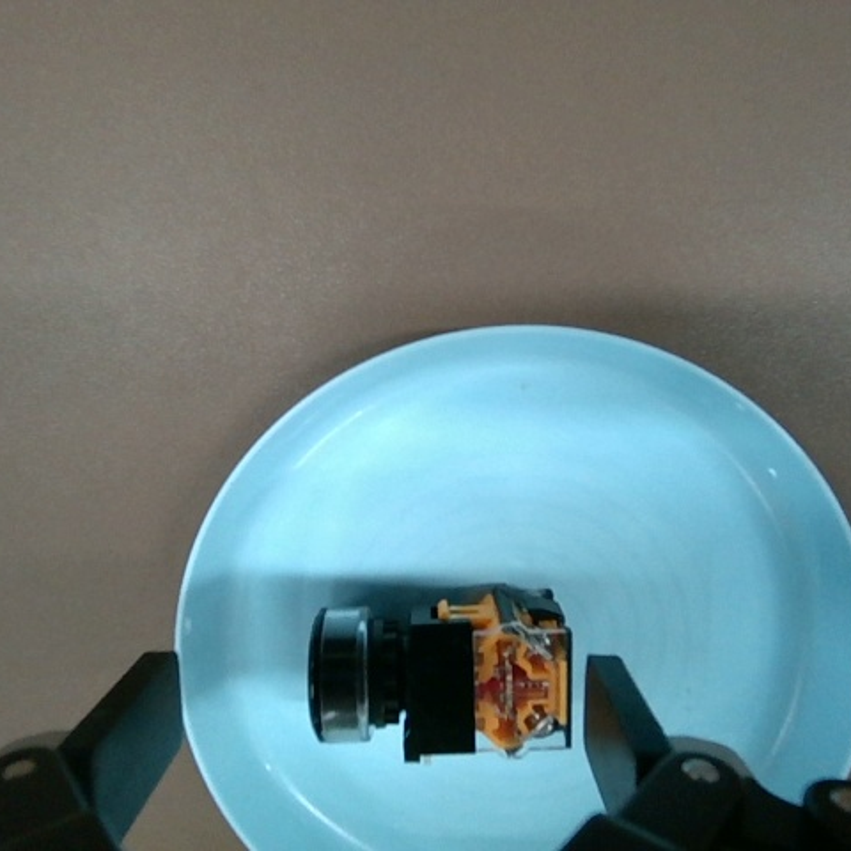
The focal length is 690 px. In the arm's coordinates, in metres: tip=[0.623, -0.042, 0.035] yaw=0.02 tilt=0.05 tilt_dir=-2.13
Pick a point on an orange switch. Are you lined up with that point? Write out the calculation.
Orange switch: pixel (449, 676)
Where the gripper would land: (386, 674)
Error right in the image ≈ 0.016 m
Error up in the image ≈ 0.000 m
Image right, in the arm's axes = (cos(yaw), sin(yaw)) = (cos(0.02), sin(0.02)) = (1.000, 0.020)
Image up, in the arm's axes = (-sin(yaw), cos(yaw)) = (-0.020, 1.000)
Move = error right × image right + error up × image up = 0.016 × (1.000, 0.020) + 0.000 × (-0.020, 1.000) = (0.016, 0.000) m
Target = tip + move = (0.623, -0.042) + (0.016, 0.000) = (0.639, -0.042) m
Distance to move = √(0.016² + 0.000²) = 0.016 m
Lined up (within 0.02 m)? 0.016 < 0.02, so yes
